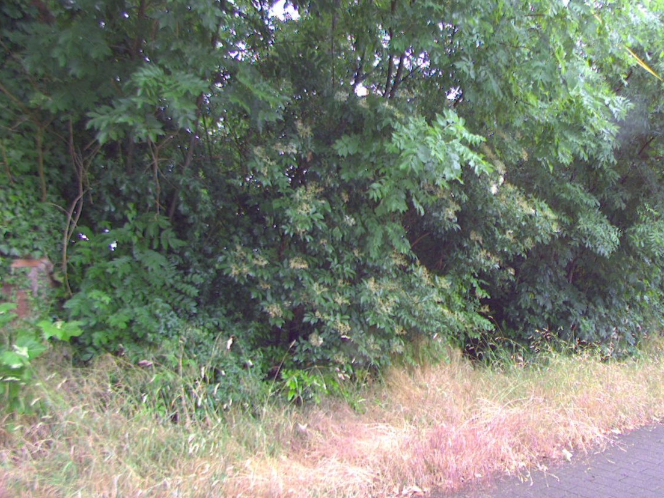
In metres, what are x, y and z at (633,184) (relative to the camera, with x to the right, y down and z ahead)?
(3.98, -0.82, 7.66)

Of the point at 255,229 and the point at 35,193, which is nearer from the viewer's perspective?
the point at 35,193

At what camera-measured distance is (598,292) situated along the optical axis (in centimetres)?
867

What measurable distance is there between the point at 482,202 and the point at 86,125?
3771 millimetres

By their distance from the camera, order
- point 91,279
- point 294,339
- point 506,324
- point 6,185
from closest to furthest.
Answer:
point 6,185 → point 91,279 → point 294,339 → point 506,324

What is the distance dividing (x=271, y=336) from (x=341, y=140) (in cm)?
253

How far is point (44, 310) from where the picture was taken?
4251mm

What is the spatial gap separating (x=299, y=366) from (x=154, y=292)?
1.44 meters

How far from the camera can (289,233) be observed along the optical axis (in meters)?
5.02

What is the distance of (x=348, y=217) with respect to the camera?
494 centimetres

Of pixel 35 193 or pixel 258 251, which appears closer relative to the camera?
pixel 35 193

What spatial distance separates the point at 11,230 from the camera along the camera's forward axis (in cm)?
410

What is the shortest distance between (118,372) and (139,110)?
1781 millimetres

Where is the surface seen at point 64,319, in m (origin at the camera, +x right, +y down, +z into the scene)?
(-1.62, 0.42, 3.75)

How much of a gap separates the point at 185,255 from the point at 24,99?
146 cm

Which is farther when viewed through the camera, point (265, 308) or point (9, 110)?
point (265, 308)

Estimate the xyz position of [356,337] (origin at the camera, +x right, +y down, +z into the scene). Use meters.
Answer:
(0.21, 0.71, 4.95)

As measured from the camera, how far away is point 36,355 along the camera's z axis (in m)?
4.11

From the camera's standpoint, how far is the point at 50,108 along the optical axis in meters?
4.20

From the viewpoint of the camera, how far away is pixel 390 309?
5407mm

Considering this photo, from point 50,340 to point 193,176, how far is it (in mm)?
1521

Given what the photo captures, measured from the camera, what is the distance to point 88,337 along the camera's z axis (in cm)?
428

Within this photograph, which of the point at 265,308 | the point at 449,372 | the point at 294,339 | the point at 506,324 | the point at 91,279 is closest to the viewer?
the point at 91,279
